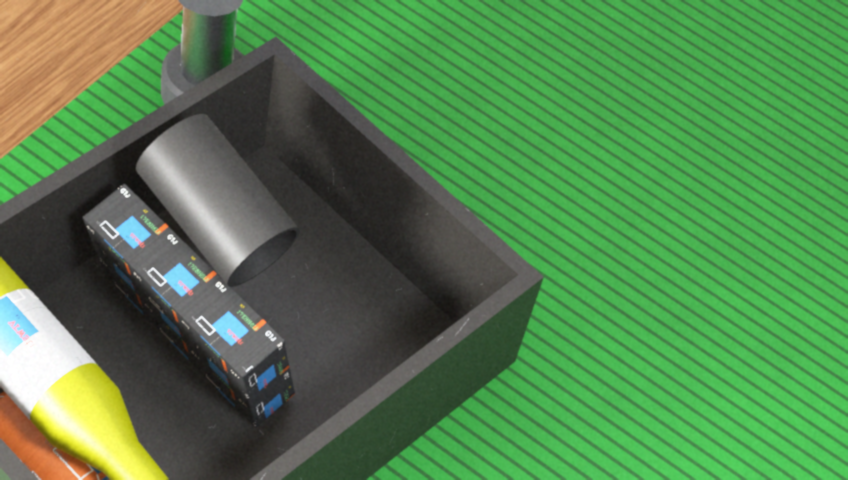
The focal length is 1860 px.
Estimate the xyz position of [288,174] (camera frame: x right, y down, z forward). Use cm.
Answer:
(-11.4, -5.5, 155.8)

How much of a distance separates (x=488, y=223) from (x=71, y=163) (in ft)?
1.193

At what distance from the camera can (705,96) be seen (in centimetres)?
167.9

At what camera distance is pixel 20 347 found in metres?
1.286

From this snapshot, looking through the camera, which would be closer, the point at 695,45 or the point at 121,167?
the point at 121,167

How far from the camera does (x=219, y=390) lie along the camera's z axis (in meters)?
1.425

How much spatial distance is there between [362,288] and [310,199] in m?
0.096

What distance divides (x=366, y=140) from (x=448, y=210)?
0.090 meters

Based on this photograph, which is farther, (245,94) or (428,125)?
(428,125)

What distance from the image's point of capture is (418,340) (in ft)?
4.854

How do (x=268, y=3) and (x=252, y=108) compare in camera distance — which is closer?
(x=252, y=108)

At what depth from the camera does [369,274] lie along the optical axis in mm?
1510

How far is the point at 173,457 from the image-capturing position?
1389mm

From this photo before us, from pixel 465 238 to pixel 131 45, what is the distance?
1.207m

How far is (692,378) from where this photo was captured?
149.8 centimetres

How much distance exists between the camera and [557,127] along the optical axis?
5.358 ft

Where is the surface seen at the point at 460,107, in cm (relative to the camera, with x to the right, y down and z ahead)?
(3.2, -11.6, 163.1)
